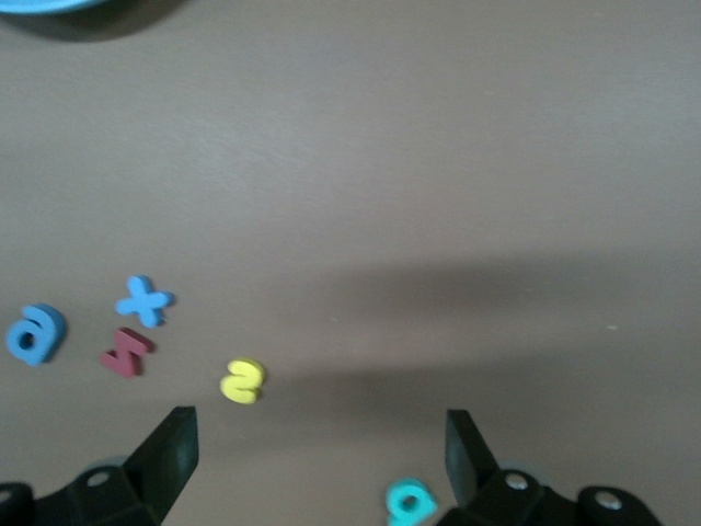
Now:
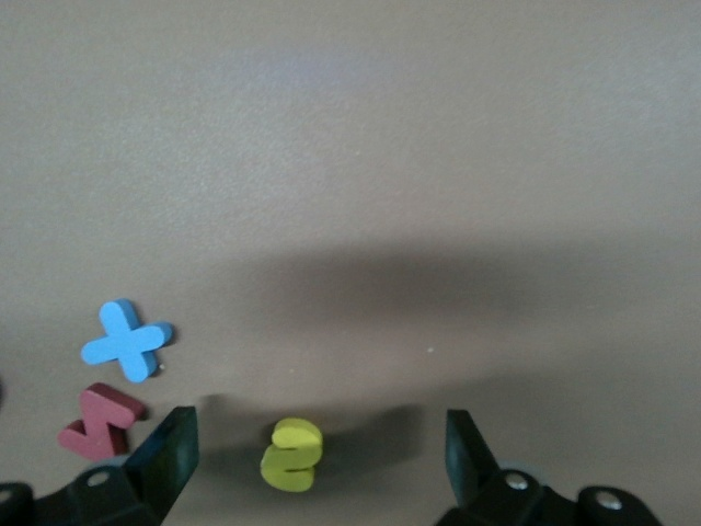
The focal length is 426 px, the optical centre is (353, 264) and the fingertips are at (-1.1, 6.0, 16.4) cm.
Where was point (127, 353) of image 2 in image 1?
[143, 309]
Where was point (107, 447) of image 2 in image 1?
[129, 367]
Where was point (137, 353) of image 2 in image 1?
[150, 309]
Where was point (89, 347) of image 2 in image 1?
[119, 303]
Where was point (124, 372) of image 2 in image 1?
[141, 320]
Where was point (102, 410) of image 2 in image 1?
[127, 343]
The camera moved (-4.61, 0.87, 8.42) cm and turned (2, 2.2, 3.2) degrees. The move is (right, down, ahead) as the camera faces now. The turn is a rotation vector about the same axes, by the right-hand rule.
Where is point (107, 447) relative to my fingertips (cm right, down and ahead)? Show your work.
In image 1: (129, 367)
Lens distortion: small
With the camera's turn undone = (129, 367) rotated by (-2, -2.2, -3.2) degrees = (112, 398)
Parallax in y = 398 - 447 = -49 px
Pixels from centre = 398 - 264 = 134 px
Depth = (focal length * move down - pixels from centre * move ahead) / parallax = (426 * 0.87 - 134 * 8.42) / (-49) = (370.62 - 1128.28) / (-49) = -757.66 / (-49) = 15.5 cm
Right of the camera: about -9.1 cm
Down from the camera: about 6.8 cm
From the fingertips = (right, down, depth) - fingertips = (-9.1, 6.8, 15.5) - (-1.1, 6.0, 16.4) = (-8.0, 0.8, -0.9) cm
Between the fingers? no
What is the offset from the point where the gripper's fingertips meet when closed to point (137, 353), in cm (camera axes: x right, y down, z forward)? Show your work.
In image 1: (150, 309)
Lens distortion: small
With the camera's turn undone = (150, 309) rotated by (-2, -2.2, -3.2) degrees = (132, 337)
Parallax in y = 337 - 353 = -16 px
Pixels from centre = 337 - 264 = 73 px
Depth = (focal length * move down - pixels from centre * move ahead) / parallax = (426 * 0.87 - 73 * 8.42) / (-16) = (370.62 - 614.66) / (-16) = -244.04 / (-16) = 15.3 cm
Right of the camera = (x - centre x) * depth / focal length = (137 - 353) * 15.3 / 426 = -7.8 cm
Down from the camera = (y - centre y) * depth / focal length = (353 - 264) * 15.3 / 426 = 3.2 cm
From the fingertips = (right, down, depth) - fingertips = (-7.8, 3.2, 15.3) - (-1.1, 6.0, 16.4) = (-6.7, -2.8, -1.1) cm
Between the fingers? no
